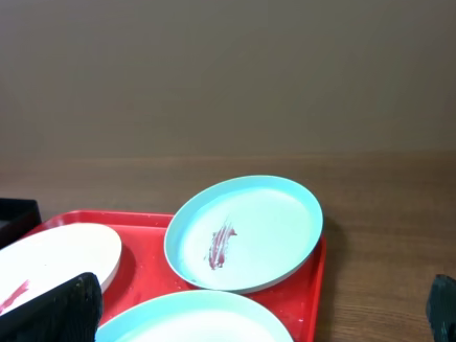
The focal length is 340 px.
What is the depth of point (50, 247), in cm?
43.1
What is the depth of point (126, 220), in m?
0.469
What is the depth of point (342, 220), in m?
0.417
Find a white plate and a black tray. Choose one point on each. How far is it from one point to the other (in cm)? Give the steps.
White plate: pixel (210, 322), depth: about 29.6 cm
Black tray: pixel (18, 211), depth: about 49.4 cm
Gap in the image plane: about 32.2 cm
Depth gap = 49.4 - 29.6 = 19.8 cm
Distance = sqrt(gap in the image plane^2 + depth gap^2) = sqrt(32.2^2 + 19.8^2) = 37.8 cm
